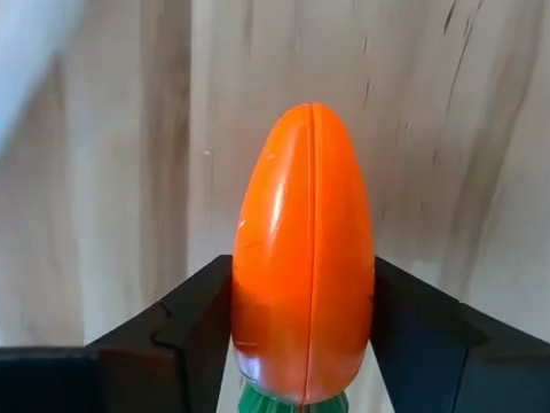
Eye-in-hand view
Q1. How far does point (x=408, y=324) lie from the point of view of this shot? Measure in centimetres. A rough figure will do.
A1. About 8 cm.

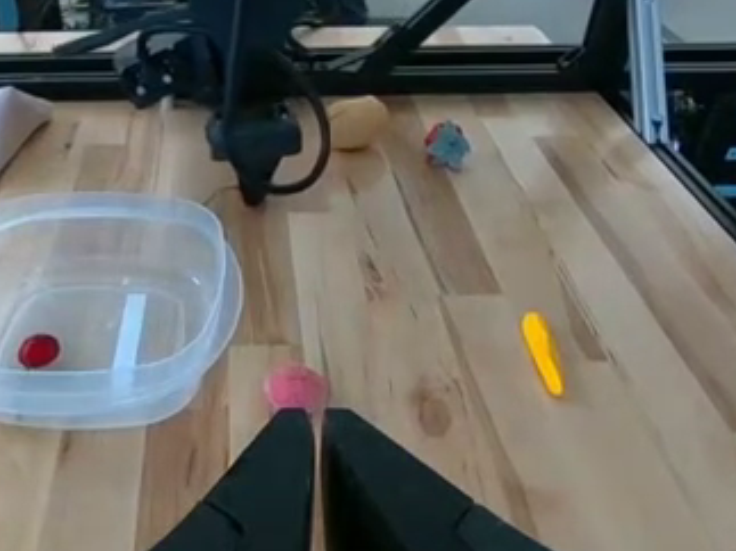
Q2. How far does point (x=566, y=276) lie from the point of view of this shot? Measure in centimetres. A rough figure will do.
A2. About 52 cm.

